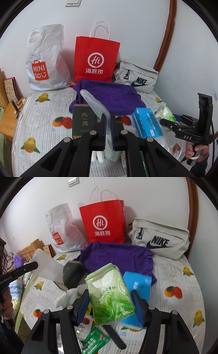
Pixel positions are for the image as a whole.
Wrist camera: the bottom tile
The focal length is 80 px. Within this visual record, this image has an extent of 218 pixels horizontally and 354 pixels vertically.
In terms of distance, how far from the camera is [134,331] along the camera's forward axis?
0.574ft

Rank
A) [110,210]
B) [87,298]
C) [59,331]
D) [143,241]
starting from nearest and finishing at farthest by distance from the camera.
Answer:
[87,298] < [59,331] < [110,210] < [143,241]

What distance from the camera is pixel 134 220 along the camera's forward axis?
38.8 cm

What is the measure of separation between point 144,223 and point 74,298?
0.450m

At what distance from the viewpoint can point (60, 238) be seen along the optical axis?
1.355ft

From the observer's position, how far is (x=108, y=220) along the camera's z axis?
0.377m

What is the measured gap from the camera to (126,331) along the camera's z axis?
0.178m

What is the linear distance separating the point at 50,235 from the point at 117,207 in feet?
2.418

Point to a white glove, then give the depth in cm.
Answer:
(65, 296), 22.4 cm

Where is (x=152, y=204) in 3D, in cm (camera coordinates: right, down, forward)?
(25.5, -40.2, 34.6)

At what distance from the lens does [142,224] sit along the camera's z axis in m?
0.365

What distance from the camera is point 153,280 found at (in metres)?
0.284

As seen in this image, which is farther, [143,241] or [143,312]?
[143,241]

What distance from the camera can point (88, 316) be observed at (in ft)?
0.684

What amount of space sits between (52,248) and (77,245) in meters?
0.533

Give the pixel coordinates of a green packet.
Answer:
(93, 341)

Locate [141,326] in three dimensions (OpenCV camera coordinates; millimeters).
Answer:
(66, 125, 143)

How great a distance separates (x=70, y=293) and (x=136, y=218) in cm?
46.1

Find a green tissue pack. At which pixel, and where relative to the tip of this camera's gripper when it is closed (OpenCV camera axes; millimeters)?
[110,294], offset (-2, -6, -27)

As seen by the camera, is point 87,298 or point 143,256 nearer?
point 87,298
